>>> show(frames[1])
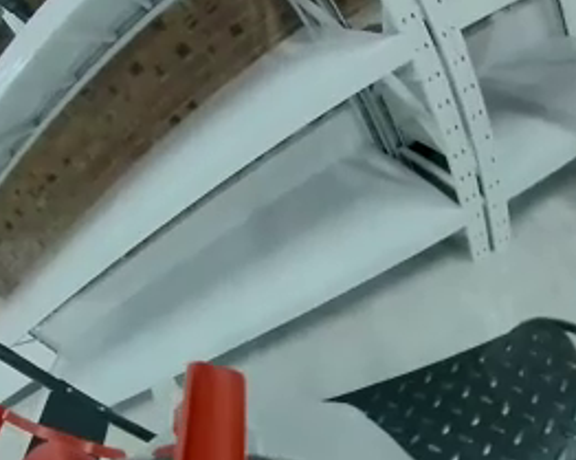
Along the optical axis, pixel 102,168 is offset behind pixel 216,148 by 524 millimetres.
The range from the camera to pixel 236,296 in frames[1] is 1047 millimetres.
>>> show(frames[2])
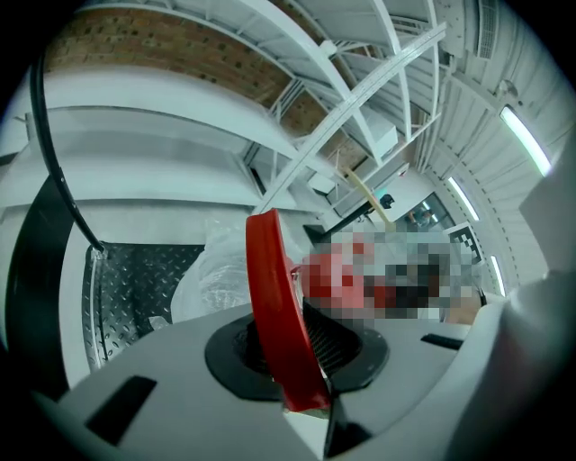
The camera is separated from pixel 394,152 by 1169 millimetres.
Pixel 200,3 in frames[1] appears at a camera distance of 1074 millimetres.
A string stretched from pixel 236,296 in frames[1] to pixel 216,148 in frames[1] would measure 511 millimetres.
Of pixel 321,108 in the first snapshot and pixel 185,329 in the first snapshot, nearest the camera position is pixel 321,108 in the first snapshot.
